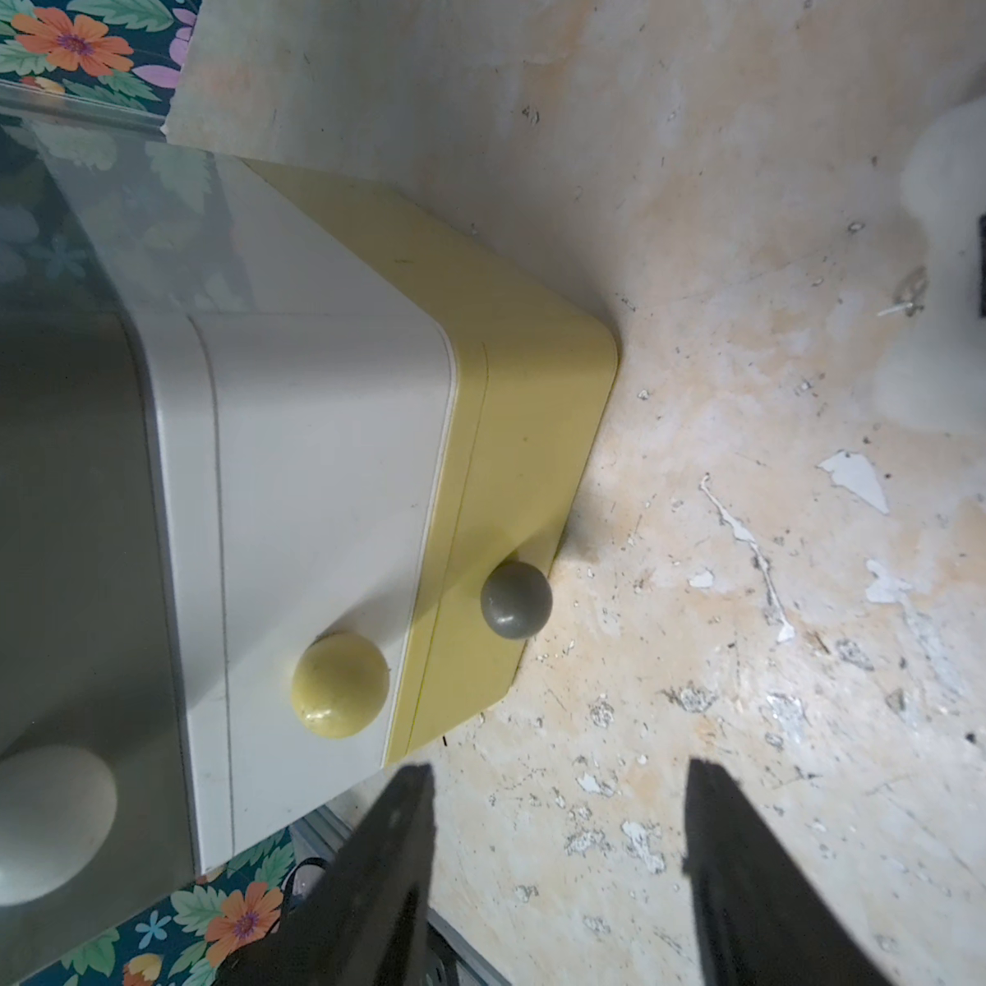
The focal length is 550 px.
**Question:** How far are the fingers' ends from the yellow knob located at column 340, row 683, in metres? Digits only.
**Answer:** 0.094

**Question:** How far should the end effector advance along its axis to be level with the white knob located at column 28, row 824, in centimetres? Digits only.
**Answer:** 1.3

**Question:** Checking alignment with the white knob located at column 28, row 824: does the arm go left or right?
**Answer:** left

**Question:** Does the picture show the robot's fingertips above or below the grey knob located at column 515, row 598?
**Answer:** below

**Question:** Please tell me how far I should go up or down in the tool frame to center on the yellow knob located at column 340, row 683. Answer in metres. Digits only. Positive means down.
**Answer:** 0.037

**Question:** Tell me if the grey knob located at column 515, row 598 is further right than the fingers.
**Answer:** nope

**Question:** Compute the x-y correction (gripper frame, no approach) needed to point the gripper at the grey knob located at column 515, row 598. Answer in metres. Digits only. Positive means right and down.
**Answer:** [-0.012, 0.043]

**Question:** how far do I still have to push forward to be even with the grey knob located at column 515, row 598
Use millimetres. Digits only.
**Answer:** 107

